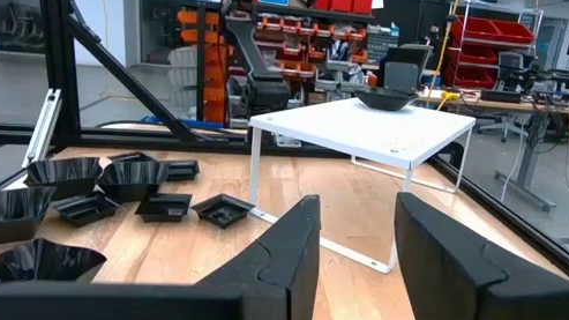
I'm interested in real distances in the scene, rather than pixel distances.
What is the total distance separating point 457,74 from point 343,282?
3380mm

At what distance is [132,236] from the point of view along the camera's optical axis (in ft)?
1.493

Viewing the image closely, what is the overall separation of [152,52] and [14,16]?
1.593 metres

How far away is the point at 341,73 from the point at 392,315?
1992mm

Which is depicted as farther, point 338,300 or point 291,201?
point 291,201

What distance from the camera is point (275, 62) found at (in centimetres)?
221.2

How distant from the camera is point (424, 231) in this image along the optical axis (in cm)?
7.8

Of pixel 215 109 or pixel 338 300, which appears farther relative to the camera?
pixel 215 109

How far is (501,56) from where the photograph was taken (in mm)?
3142

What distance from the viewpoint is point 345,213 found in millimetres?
549

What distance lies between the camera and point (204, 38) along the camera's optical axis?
7.917ft

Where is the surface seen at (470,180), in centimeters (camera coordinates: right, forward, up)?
(34.9, 67.2, -3.9)

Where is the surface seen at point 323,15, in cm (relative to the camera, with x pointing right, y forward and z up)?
(22.6, 207.6, 82.3)

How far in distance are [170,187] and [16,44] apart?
516.2 cm

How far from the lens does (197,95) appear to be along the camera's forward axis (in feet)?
8.248

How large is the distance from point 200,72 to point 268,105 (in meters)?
1.853

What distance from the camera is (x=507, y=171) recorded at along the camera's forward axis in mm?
3056

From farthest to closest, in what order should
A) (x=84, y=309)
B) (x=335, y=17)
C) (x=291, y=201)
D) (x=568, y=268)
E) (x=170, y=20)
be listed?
1. (x=170, y=20)
2. (x=335, y=17)
3. (x=291, y=201)
4. (x=568, y=268)
5. (x=84, y=309)

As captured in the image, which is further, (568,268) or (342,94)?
(342,94)

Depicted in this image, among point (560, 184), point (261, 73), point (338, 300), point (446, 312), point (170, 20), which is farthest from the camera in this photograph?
point (170, 20)

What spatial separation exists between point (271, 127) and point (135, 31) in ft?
15.044

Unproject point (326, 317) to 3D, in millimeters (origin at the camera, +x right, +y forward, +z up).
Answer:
(39, 348, -145)

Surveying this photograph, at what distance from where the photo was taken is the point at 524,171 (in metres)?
2.682
